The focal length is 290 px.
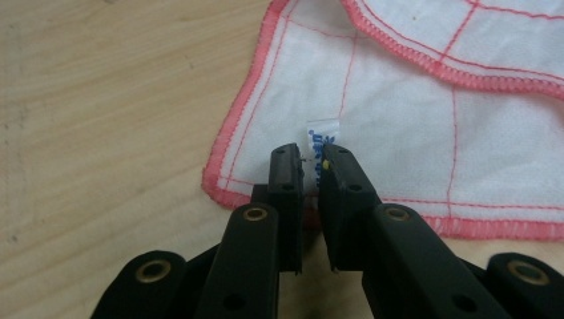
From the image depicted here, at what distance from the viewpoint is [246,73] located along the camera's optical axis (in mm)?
143

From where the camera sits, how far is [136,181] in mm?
123

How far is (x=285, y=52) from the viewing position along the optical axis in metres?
0.147

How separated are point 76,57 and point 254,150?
12.5cm

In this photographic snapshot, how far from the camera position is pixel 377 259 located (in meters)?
0.061

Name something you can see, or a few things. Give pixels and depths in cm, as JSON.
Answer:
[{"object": "table", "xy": [100, 120], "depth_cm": 14.0}, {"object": "white cloth", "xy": [413, 120], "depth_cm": 12.1}, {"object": "small white label", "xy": [322, 136], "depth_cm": 11.2}]

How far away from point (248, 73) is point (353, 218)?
0.098 metres

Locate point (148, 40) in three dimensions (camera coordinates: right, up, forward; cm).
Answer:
(-7.5, 6.8, 16.3)

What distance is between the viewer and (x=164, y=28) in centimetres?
16.6

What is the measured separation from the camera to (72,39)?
0.171 metres

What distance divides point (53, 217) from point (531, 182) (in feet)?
0.615

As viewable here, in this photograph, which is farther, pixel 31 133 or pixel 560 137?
pixel 31 133

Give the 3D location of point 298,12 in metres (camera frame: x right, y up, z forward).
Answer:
(0.010, 0.081, 0.159)

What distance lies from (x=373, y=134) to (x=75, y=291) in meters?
0.129

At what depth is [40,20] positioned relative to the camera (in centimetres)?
18.3

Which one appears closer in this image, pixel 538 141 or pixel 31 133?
pixel 538 141

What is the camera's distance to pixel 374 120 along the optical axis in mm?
123

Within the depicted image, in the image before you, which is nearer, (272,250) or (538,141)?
(272,250)
